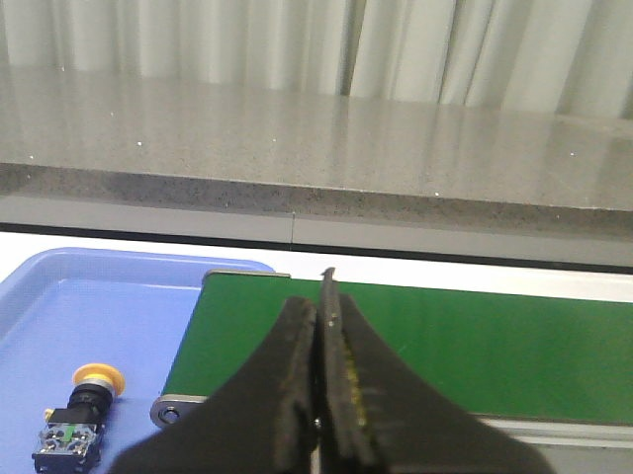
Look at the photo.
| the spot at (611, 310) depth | 444 millimeters |
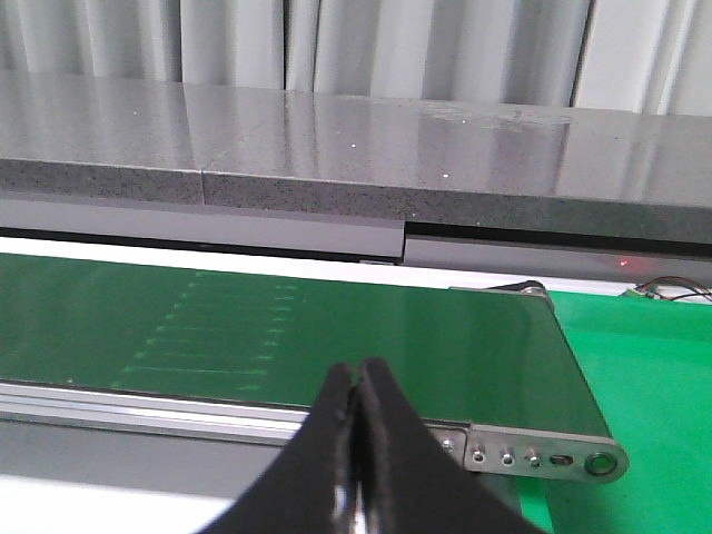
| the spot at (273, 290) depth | 411 millimeters |
